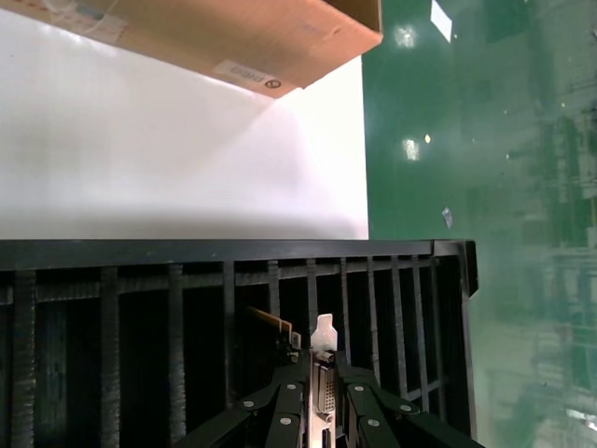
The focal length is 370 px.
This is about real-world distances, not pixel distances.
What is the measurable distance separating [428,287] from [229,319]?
0.260 metres

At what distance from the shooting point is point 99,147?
0.321 meters

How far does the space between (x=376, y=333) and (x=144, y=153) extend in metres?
0.280

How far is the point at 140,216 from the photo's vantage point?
0.339 metres

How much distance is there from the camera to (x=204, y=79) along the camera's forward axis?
1.287 feet

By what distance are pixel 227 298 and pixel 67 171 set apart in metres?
0.182

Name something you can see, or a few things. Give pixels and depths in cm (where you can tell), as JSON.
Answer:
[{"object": "graphics card", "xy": [324, 341]}, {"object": "black container", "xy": [187, 253], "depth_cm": 22.1}]

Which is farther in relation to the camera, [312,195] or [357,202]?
[357,202]

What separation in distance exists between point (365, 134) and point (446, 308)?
304mm

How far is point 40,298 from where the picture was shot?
0.613 ft

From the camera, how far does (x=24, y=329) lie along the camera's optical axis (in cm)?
17.7

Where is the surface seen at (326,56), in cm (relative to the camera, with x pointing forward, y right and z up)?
(35.4, 2.6, 16.5)

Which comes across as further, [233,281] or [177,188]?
[177,188]

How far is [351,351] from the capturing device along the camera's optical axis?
0.349 meters

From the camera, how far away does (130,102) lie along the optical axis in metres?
0.342

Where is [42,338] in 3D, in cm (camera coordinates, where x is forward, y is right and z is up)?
(27.5, -19.6, -8.5)

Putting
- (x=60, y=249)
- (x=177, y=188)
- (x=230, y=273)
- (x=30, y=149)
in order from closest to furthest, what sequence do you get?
(x=60, y=249), (x=230, y=273), (x=30, y=149), (x=177, y=188)

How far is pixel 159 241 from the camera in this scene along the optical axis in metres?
0.209
